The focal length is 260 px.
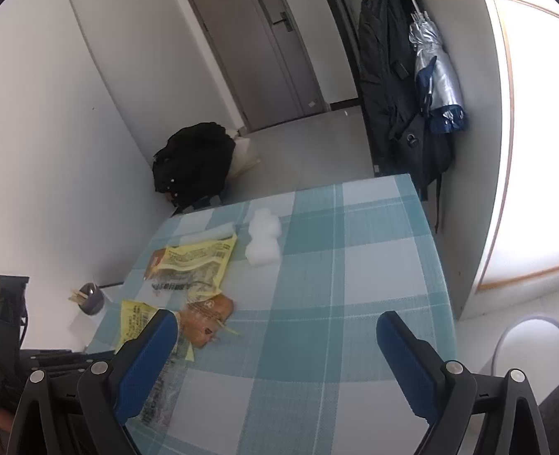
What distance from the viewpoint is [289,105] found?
233.9cm

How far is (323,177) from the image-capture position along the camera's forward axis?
1293 millimetres

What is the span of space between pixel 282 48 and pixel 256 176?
4.627 ft

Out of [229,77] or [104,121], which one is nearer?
[104,121]

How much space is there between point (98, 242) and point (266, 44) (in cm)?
216.2

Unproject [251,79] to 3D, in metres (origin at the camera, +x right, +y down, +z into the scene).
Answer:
(-0.269, -1.454, 2.214)

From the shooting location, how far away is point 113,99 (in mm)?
1041

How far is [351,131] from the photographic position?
5.537 feet

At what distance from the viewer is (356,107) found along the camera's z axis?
7.051 feet

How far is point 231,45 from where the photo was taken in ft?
6.537

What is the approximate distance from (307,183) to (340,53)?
1542mm

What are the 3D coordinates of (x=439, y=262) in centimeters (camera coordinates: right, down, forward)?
(14.9, 3.1, 20.3)

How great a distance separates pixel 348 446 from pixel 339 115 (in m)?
2.332

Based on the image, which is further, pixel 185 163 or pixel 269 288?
pixel 185 163

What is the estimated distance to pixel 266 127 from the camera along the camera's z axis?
252.4 centimetres

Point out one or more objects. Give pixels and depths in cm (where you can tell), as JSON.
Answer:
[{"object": "stool", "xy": [533, 350]}, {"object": "held wrapper", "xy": [135, 319], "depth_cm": 23.6}, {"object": "umbrella", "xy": [438, 84], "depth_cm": 30.6}, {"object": "orange wrapper", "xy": [207, 317], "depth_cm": 25.4}]

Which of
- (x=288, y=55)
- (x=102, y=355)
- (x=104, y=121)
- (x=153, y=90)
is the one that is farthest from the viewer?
(x=288, y=55)

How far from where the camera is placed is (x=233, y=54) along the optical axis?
2.052 meters
